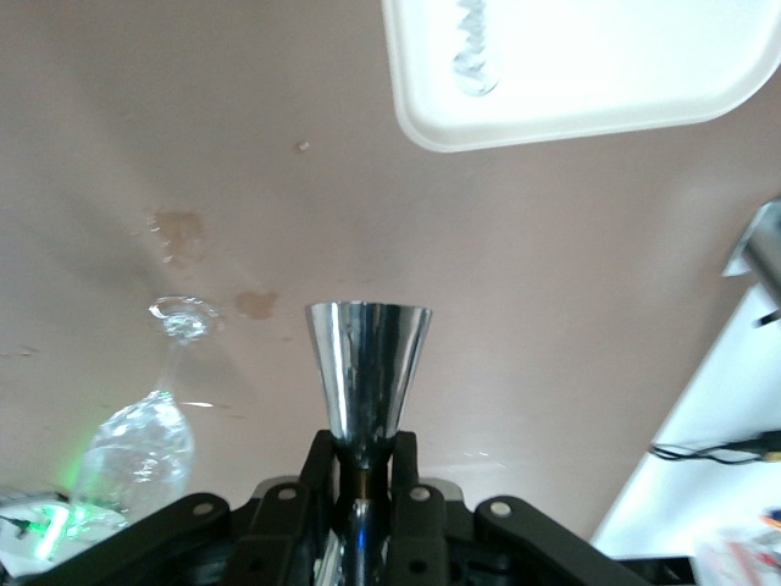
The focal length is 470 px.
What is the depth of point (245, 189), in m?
0.345
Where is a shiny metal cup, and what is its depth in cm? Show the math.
Position in the image: (367, 344)
Endpoints: (354, 467), (370, 303)
Apparent size = √((370 − 354)² + (467 − 303)²) = 165 px
Real size ≈ 4.9 cm
Depth = focal length × real size ÷ apparent size = 470 × 4.9 ÷ 165 = 14.0 cm
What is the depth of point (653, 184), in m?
0.347
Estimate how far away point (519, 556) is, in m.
0.098
